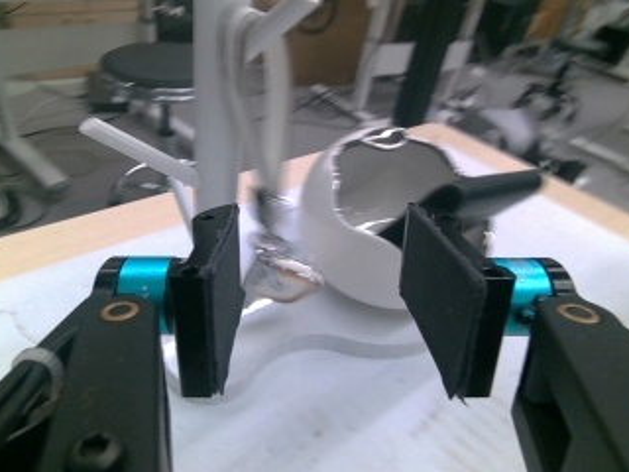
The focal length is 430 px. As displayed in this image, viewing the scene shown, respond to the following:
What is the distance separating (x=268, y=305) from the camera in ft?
0.971

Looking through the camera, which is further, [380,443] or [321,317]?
[321,317]

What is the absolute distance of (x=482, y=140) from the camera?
6.150 feet

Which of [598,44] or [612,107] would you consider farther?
[612,107]

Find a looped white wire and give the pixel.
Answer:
(274, 126)

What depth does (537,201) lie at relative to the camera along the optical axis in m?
0.523

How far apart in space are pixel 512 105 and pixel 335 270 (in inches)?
110.17

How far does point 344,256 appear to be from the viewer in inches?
10.53

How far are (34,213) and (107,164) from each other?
37.1 centimetres

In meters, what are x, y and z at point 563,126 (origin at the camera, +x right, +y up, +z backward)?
(1.419, 0.627, -2.538)

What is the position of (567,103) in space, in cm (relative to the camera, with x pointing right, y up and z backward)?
(156.2, 82.7, -275.2)

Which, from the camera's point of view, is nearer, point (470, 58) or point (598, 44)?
point (598, 44)

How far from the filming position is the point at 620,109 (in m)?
2.945

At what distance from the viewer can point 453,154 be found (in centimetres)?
59.3

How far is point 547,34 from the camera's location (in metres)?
3.367

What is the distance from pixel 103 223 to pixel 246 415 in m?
0.214

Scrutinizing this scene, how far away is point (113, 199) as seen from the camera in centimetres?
142.2

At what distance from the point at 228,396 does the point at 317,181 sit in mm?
142
